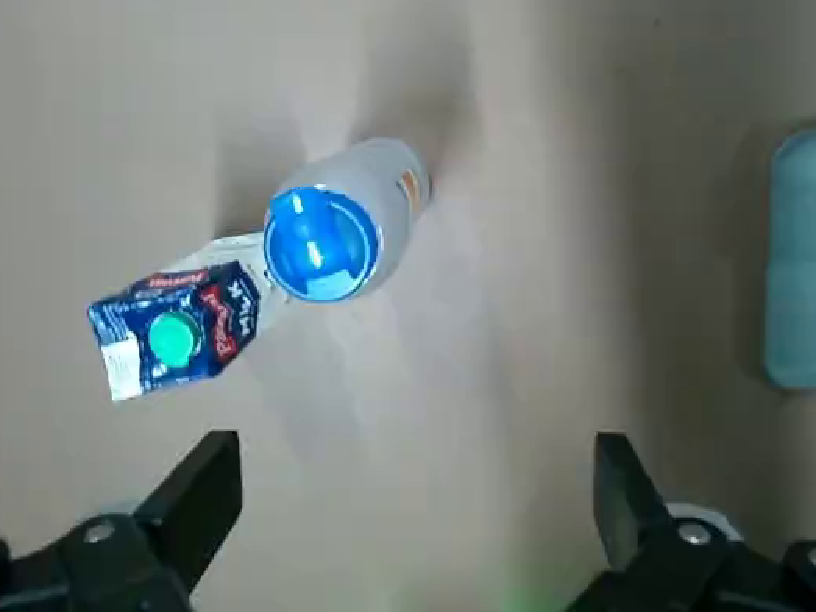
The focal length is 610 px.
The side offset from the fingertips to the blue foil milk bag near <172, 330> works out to 7 inches left.
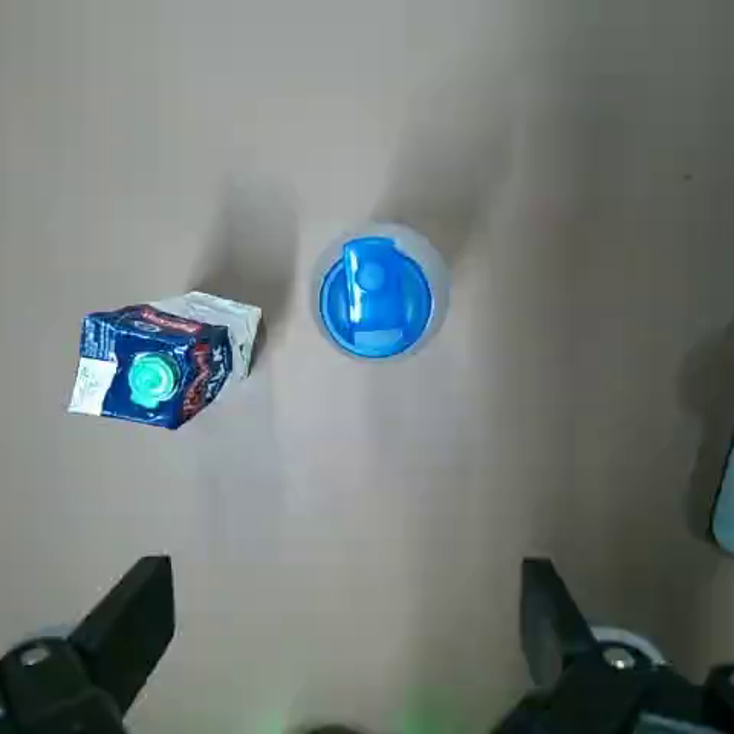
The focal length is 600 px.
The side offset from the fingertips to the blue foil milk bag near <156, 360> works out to 6 inches left.
